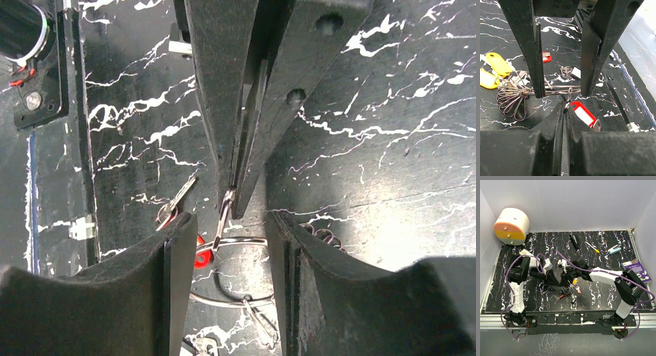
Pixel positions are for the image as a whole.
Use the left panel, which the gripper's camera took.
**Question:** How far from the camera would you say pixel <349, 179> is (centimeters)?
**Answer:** 20.4

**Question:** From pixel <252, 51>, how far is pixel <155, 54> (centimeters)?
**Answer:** 19.1

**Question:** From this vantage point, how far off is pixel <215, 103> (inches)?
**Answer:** 4.6

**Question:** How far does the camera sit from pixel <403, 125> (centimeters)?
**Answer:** 19.7

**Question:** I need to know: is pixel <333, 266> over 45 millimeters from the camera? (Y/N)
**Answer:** Y

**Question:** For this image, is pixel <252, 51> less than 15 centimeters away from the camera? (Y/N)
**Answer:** Y

